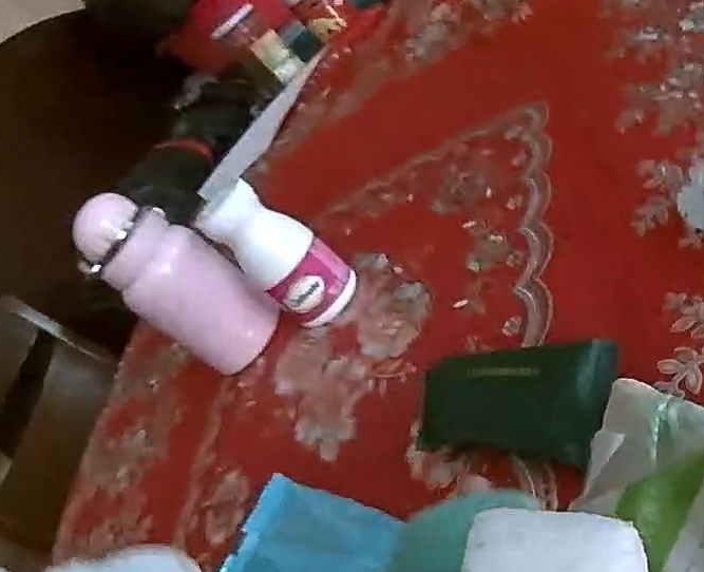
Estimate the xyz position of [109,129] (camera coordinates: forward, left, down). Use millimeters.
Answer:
(1435, 575, -398)

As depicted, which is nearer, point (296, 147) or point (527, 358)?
point (527, 358)

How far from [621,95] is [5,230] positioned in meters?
1.181

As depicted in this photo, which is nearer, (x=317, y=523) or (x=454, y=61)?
(x=317, y=523)

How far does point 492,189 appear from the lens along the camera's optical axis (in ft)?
1.312

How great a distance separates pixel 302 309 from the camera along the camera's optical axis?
1.371 ft

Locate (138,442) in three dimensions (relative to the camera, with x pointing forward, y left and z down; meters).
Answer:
(0.551, 0.194, 0.124)

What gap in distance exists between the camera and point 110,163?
1405 mm

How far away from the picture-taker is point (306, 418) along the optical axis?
37.0 cm

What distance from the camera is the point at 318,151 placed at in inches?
27.88

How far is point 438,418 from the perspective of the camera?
0.263m

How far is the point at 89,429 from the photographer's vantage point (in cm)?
101.3

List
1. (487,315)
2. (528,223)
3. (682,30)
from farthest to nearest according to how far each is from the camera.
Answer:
(682,30), (528,223), (487,315)

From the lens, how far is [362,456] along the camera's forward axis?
312 mm

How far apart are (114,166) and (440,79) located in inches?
39.68

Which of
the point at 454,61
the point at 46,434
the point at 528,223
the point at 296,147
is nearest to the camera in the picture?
the point at 528,223

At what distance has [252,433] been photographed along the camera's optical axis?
0.405 metres

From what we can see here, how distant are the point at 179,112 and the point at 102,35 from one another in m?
0.424

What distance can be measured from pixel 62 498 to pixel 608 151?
3.018 ft

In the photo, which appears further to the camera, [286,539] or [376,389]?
[376,389]

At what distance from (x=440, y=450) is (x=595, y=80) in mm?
290

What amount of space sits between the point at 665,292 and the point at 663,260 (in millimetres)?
20

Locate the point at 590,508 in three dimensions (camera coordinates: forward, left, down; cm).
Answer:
(18.2, -7.3, 6.7)
